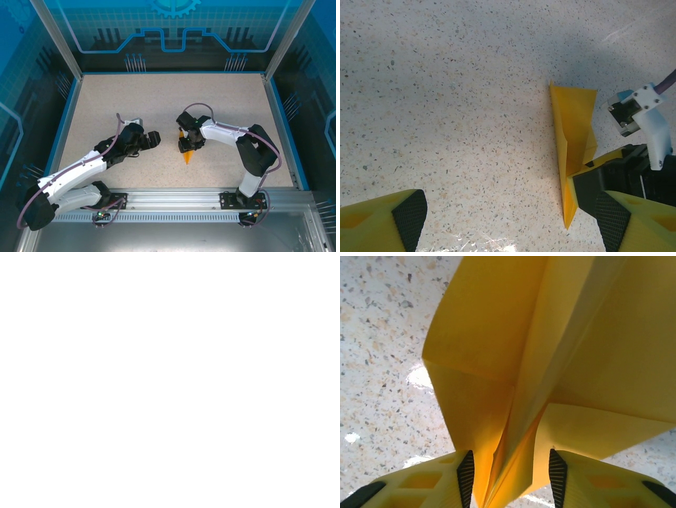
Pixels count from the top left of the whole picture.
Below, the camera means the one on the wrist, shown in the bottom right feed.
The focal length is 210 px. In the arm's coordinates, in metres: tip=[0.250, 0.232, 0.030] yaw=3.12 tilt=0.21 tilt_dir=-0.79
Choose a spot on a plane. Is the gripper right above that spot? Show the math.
Plane: at (550, 345)
Where the gripper would land: (514, 450)
Offset right in the picture ≈ 0.015 m
Offset up in the picture ≈ 0.051 m
Picture right, in the arm's axes = (cos(yaw), sin(yaw)) = (cos(3.12), sin(3.12)) = (-1.000, 0.022)
Picture up, in the arm's axes = (-sin(yaw), cos(yaw)) = (-0.022, -1.000)
Move = offset right × picture right + offset up × picture up = 0.015 × (-1.000, 0.022) + 0.051 × (-0.022, -1.000) = (-0.016, -0.051) m
Goal = tip + move = (0.250, 0.232) + (-0.016, -0.051) = (0.234, 0.181) m
Length of the move = √((-0.016)² + (-0.051)²) = 0.053 m
Lined up (within 0.02 m)? 0.053 ≥ 0.02, so no
